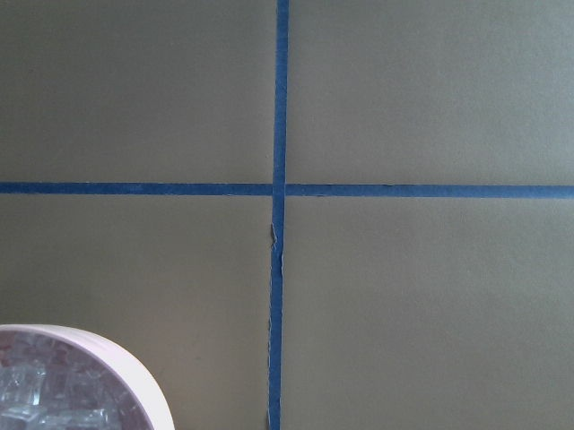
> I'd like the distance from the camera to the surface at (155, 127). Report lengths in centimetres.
roughly 35.4 centimeters
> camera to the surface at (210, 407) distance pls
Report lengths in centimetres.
roughly 33.9 centimeters
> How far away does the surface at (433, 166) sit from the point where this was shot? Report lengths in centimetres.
roughly 34.0 centimeters
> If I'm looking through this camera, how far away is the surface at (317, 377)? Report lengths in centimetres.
roughly 33.6 centimeters
